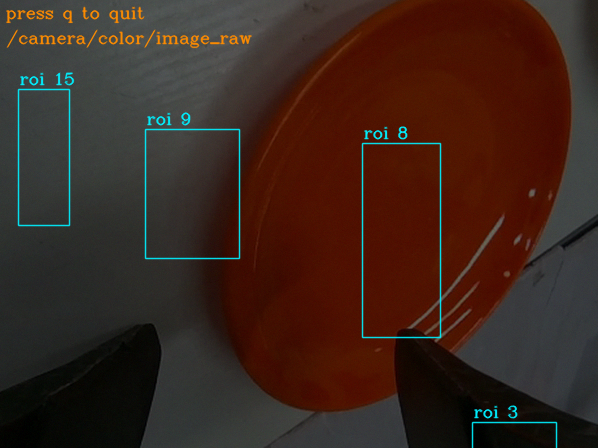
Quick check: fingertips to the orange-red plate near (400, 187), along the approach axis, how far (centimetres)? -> 5.5
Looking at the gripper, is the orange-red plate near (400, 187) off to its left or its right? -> right
